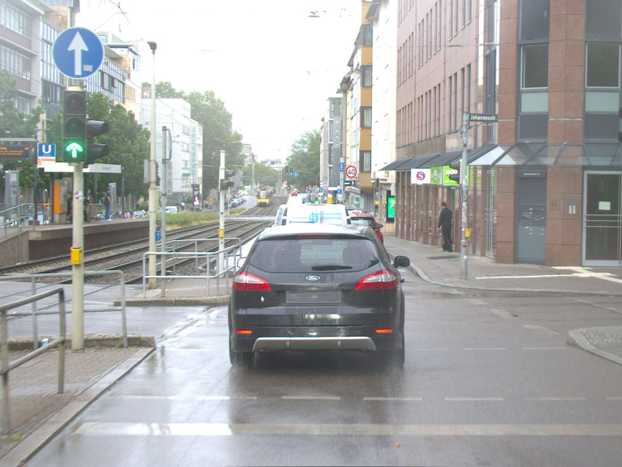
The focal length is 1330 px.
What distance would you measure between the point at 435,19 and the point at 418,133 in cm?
838

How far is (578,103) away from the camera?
1356 inches

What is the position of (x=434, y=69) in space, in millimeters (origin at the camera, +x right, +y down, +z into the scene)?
(5365, -7043, 57623)

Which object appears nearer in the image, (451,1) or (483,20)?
(483,20)

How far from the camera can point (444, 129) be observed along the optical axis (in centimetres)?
5359

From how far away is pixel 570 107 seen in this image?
113ft

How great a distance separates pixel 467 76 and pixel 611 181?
8.67 m

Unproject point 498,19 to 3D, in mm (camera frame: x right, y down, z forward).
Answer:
(5482, -6219, 38927)

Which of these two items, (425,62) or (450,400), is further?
(425,62)

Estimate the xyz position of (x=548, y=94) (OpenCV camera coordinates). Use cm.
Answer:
(632, -365, 3530)

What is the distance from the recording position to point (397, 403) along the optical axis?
12.5 metres

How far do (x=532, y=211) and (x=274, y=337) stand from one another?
23.8m

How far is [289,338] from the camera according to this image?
495 inches

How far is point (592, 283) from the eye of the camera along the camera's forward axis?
2791cm

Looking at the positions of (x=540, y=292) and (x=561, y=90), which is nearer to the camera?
(x=540, y=292)

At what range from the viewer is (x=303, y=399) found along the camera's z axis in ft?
37.5

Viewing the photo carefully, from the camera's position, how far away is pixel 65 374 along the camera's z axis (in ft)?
44.0

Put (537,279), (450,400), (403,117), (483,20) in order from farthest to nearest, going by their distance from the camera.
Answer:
(403,117), (483,20), (537,279), (450,400)

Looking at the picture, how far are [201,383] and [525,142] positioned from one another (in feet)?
79.7

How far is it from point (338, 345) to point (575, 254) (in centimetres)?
2304

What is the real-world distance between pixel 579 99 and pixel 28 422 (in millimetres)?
26560

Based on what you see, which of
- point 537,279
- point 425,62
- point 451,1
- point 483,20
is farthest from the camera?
point 425,62

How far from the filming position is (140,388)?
12107 mm
